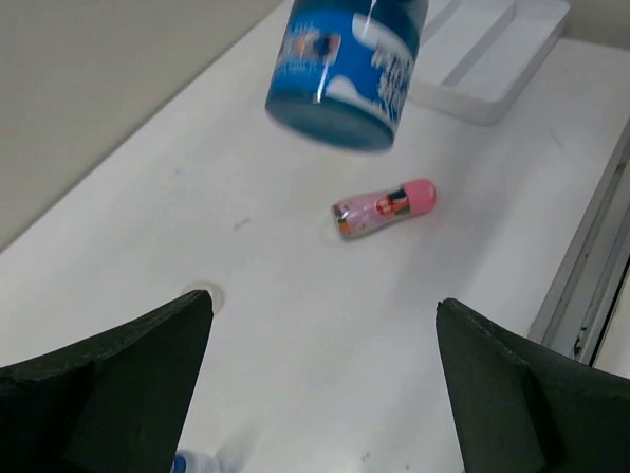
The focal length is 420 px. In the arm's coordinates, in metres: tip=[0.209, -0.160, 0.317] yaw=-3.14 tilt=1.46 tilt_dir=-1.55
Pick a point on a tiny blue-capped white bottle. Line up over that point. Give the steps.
Tiny blue-capped white bottle: at (198, 471)
Spot straight below the gripper: (379, 443)
Offset right in the image ≈ -0.150 m
Offset up in the image ≈ -0.031 m
Image right, in the arm's axes = (cos(yaw), sin(yaw)) = (cos(-3.14), sin(-3.14)) = (-1.000, -0.002)
Image up, in the arm's axes = (-sin(yaw), cos(yaw)) = (0.002, -1.000)
Move = offset right × image right + offset up × image up = -0.150 × (-1.000, -0.002) + (-0.031) × (0.002, -1.000) = (0.150, 0.031) m
Target = tip + move = (0.209, -0.160) + (0.150, 0.031) = (0.359, -0.129) m
Distance to move = √(0.150² + 0.031²) = 0.153 m
Lined up already (within 0.02 m)? 0.153 ≥ 0.02, so no
